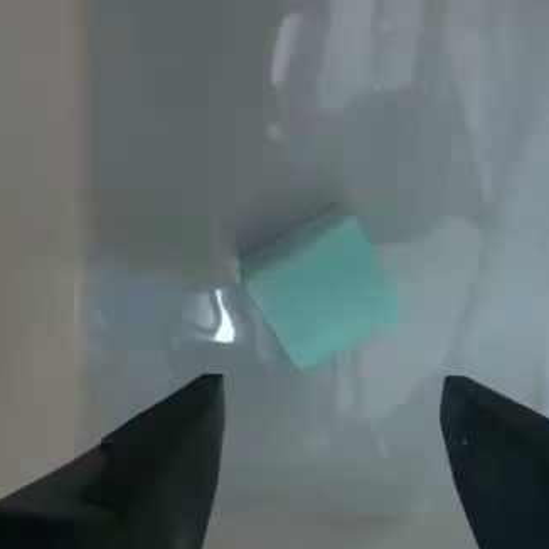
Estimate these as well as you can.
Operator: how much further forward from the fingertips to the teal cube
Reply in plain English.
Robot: The remaining forward travel before the fingers are even with the teal cube is 1.0 in.
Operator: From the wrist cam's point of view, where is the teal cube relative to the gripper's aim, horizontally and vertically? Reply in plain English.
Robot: The sideways and vertical offset from the gripper's axis to the teal cube is 0.1 in to the left and 0.6 in up.
